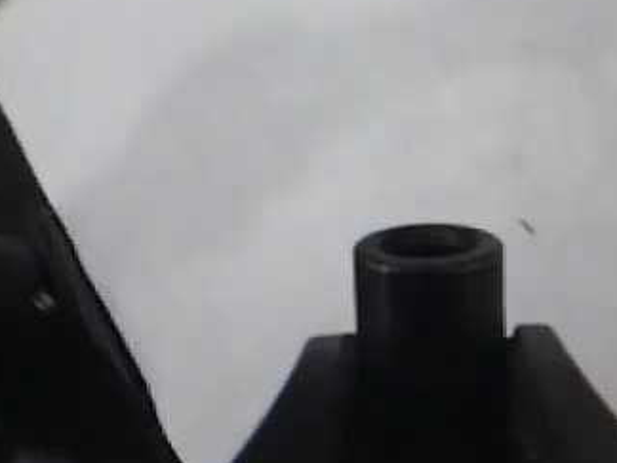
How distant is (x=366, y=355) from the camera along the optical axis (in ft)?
0.356

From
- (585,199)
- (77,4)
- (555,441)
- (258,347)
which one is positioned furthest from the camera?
(77,4)

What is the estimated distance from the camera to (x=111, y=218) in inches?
16.76

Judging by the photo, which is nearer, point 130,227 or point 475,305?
point 475,305

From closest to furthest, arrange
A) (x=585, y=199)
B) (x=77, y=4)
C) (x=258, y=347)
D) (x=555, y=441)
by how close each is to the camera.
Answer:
(x=555, y=441) → (x=585, y=199) → (x=258, y=347) → (x=77, y=4)

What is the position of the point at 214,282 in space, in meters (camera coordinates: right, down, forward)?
(-0.036, 0.019, 0.372)

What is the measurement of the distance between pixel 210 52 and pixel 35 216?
114mm

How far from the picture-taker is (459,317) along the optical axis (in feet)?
0.337

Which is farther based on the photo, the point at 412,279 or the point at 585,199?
the point at 585,199

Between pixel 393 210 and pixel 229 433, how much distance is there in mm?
97

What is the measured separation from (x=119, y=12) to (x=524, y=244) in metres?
0.263

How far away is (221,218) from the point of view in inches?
14.94

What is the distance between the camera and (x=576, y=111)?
28.4cm

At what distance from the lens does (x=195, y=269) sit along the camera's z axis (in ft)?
1.252

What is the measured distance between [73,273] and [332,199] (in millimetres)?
134

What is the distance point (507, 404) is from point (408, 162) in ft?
0.745

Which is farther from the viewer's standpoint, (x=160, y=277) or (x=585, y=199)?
(x=160, y=277)

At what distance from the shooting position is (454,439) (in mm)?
105

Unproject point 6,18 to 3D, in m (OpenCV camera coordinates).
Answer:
(-0.166, -0.119, 0.534)

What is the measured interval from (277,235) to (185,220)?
0.172ft

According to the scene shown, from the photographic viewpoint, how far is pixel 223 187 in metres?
0.384

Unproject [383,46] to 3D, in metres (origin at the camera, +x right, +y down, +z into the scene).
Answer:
(0.028, -0.069, 0.345)

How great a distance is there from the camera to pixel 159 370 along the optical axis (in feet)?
1.239
